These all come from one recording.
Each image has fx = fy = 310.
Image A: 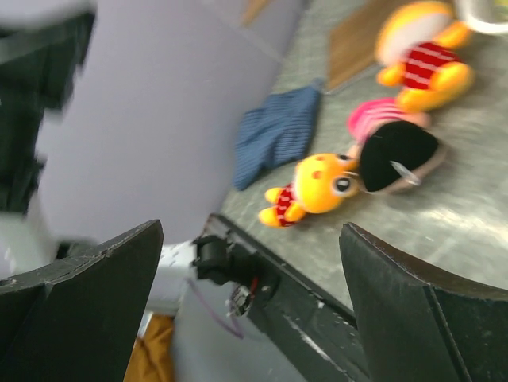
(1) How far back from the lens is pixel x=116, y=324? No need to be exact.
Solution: ~10 cm
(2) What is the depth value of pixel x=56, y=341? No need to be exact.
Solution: ~7 cm
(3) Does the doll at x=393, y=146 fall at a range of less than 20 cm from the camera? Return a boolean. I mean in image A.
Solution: False
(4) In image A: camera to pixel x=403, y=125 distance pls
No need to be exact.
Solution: ~42 cm
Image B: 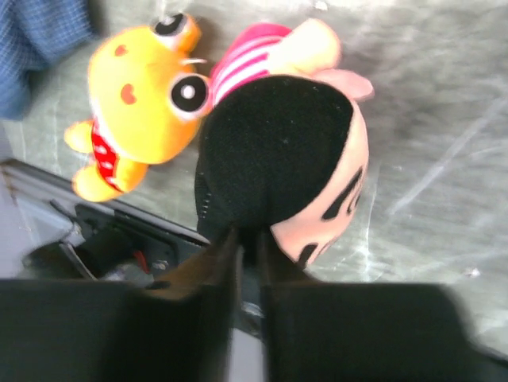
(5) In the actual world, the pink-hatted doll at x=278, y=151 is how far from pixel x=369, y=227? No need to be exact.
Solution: ~19 cm
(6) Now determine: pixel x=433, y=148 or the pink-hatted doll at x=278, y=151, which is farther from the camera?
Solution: Pixel x=433, y=148
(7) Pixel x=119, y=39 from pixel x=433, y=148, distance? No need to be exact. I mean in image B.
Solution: ~27 cm
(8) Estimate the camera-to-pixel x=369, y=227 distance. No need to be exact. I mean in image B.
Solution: ~29 cm
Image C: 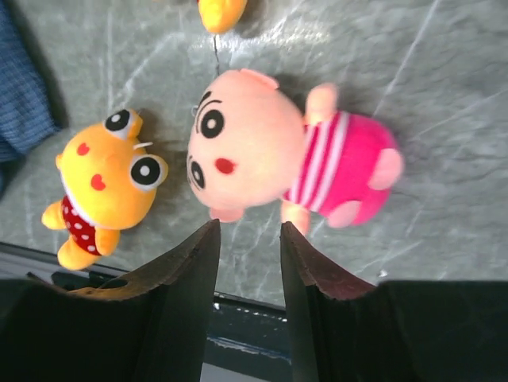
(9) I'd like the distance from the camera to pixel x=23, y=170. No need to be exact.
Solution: ~47 cm
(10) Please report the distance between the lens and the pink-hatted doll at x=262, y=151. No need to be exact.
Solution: ~23 cm
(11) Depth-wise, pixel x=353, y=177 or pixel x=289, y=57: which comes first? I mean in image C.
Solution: Pixel x=353, y=177
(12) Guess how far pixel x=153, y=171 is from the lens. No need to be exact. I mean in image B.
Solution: ~39 cm
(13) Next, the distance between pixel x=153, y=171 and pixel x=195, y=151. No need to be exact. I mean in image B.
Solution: ~8 cm
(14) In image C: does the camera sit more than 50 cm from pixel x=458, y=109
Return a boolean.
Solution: False
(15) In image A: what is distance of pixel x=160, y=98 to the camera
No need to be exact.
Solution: ~81 cm
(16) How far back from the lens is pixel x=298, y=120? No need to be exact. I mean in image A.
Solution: ~69 cm
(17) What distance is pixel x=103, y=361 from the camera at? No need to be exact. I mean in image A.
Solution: ~10 cm
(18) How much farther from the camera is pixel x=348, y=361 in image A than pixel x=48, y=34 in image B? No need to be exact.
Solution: 14 cm
